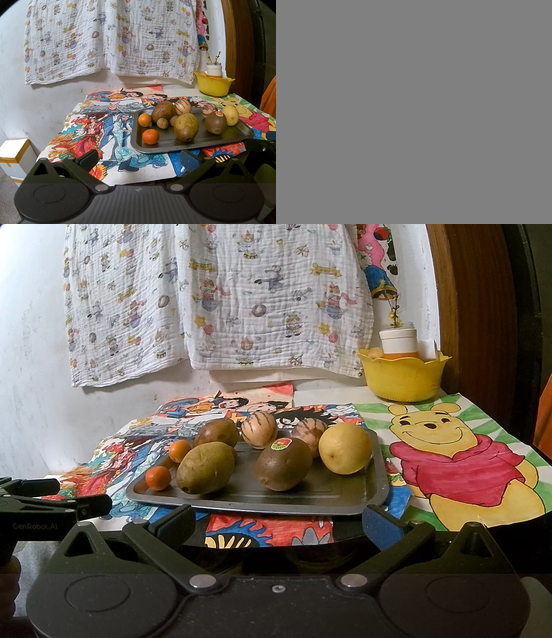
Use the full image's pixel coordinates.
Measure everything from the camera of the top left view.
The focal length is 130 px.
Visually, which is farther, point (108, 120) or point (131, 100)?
point (131, 100)

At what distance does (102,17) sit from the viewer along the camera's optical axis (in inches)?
17.09

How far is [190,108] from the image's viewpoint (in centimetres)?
33.9

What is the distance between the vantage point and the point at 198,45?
532mm

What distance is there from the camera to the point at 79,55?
1.661ft

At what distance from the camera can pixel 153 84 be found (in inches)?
24.72

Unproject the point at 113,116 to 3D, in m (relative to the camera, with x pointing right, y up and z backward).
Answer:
(-0.075, 0.009, -0.363)

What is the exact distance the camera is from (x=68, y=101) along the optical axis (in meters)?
0.613

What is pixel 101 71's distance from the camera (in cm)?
57.7

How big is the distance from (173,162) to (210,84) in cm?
46.1

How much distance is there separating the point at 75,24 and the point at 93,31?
0.123 m

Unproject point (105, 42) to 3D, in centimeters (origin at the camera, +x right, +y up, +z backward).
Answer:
(-15.7, 35.7, -49.8)

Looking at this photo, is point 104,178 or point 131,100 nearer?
point 104,178

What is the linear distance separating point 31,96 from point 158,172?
0.803 metres

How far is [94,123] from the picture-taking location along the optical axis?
33.3cm

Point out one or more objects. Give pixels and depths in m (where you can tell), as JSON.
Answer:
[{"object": "patterned cloth", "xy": [110, 39], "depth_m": 0.463}, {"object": "metal tray", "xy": [233, 136]}, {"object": "yellow pear", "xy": [230, 114], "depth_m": 0.265}, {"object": "white box", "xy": [15, 154]}, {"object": "yellow bowl", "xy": [213, 86], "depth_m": 0.495}]

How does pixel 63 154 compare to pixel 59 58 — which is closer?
pixel 63 154

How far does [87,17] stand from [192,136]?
64.6 cm
